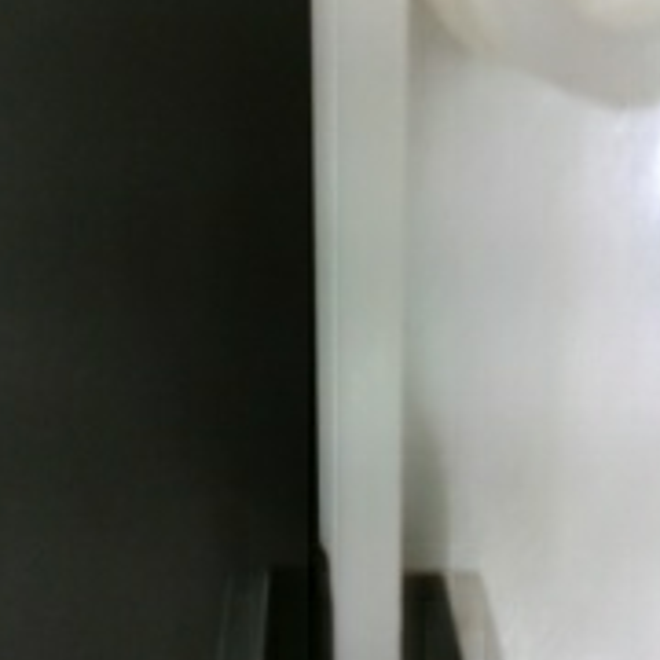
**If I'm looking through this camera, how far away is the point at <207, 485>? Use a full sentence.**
The point at <207, 485> sits 104 millimeters from the camera.

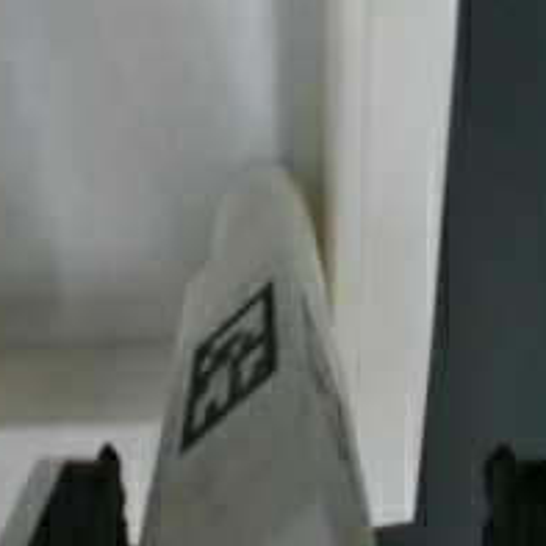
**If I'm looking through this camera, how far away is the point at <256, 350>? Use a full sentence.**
The point at <256, 350> sits 85 millimeters from the camera.

